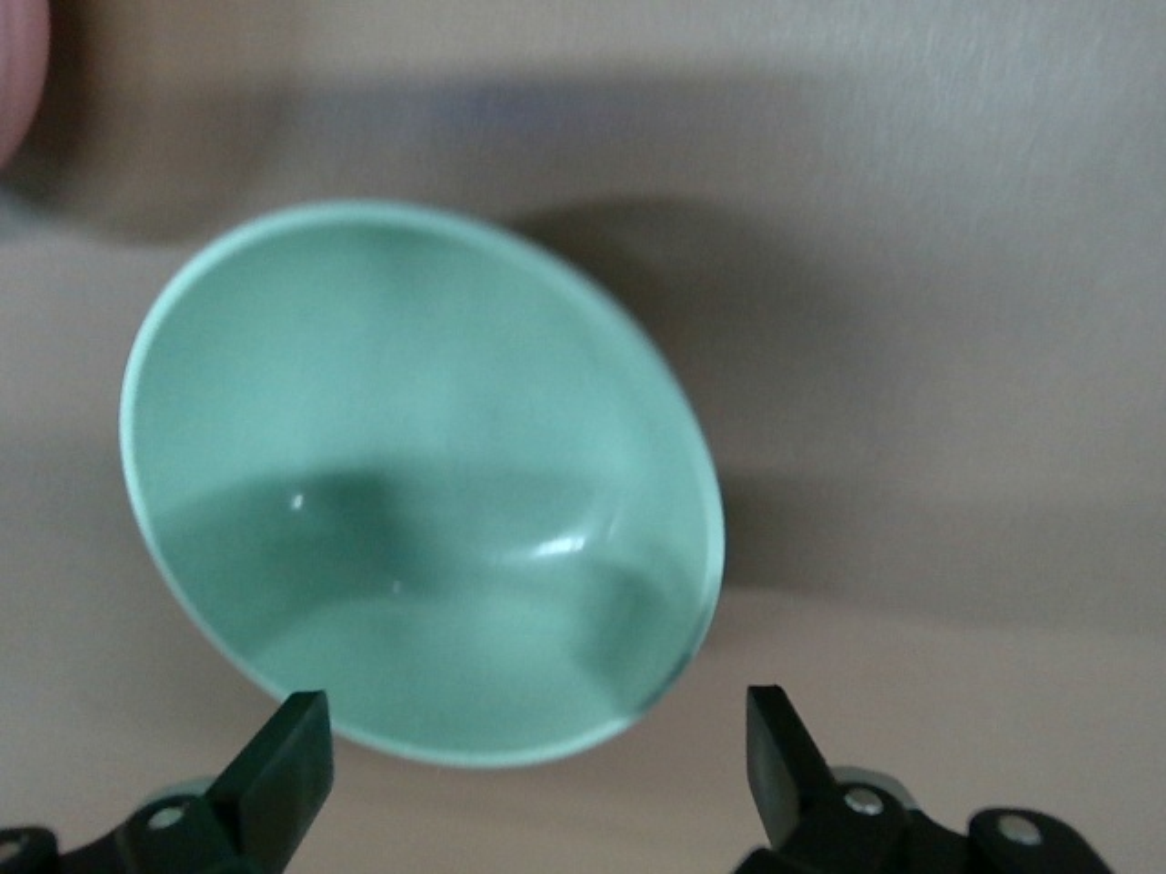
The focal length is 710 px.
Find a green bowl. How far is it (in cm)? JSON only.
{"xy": [419, 483], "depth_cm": 19.9}
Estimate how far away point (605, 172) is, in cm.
16.9
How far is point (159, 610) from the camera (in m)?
0.256
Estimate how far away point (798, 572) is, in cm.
20.2
